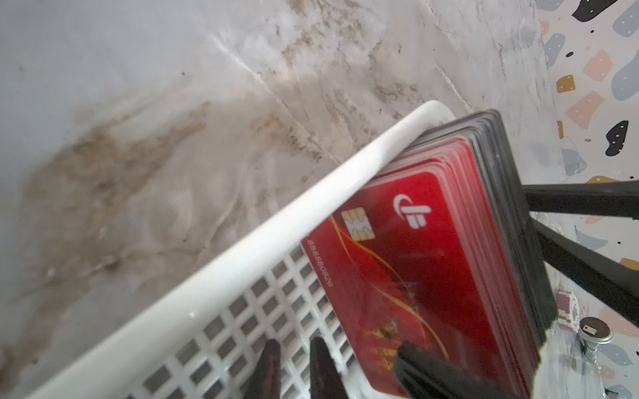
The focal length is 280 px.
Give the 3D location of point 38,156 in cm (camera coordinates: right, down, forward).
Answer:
(-6.9, -1.0, 6.2)

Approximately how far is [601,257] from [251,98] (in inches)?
6.11

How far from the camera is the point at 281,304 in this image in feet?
0.332

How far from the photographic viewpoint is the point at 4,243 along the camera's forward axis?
0.057 m

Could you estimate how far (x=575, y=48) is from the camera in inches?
16.52

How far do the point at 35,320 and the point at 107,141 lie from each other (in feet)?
0.144

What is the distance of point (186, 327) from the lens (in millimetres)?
47

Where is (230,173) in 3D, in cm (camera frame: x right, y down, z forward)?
(-3.1, -0.8, 9.4)

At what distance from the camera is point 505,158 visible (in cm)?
9.9

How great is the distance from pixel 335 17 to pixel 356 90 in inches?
1.34

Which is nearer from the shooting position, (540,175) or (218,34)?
(218,34)

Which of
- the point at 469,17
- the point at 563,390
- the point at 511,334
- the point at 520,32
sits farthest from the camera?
the point at 520,32

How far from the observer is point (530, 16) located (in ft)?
1.169

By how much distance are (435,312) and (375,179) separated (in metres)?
0.043

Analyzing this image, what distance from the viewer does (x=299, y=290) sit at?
0.349 ft

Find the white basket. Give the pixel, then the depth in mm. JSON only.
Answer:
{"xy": [203, 277], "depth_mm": 49}

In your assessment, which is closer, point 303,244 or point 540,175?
point 303,244

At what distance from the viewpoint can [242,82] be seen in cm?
10.0
